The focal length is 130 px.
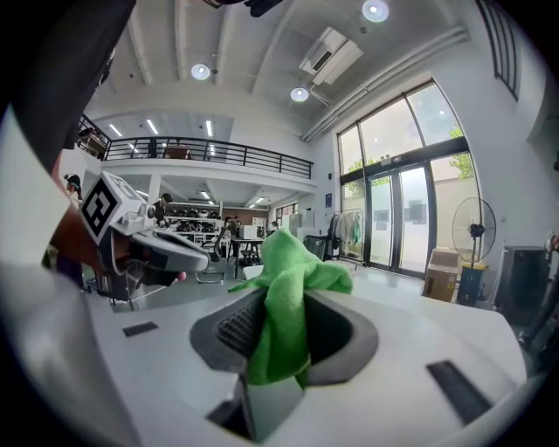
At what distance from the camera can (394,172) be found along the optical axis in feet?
8.198

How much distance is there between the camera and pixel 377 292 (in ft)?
1.612

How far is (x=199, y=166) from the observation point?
320.6 centimetres

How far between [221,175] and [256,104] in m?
3.268

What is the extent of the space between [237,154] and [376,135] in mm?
4260

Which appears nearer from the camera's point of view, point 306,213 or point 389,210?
point 389,210

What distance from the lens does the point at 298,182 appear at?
4.485 meters

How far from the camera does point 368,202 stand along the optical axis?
3.135m

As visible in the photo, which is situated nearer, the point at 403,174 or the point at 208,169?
the point at 403,174

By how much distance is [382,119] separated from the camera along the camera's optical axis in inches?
100.84

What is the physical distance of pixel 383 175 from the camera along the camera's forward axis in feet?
9.113

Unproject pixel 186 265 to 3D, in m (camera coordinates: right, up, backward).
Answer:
(-0.129, -0.058, -0.145)

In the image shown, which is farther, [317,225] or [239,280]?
[317,225]

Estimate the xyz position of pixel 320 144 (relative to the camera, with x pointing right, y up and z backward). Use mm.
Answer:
(1377, 3017, -4590)

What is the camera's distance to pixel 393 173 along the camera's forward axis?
2.520m

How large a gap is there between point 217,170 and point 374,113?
495.1 cm

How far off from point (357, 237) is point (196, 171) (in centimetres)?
476.4

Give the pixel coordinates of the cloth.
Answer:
[286, 306]
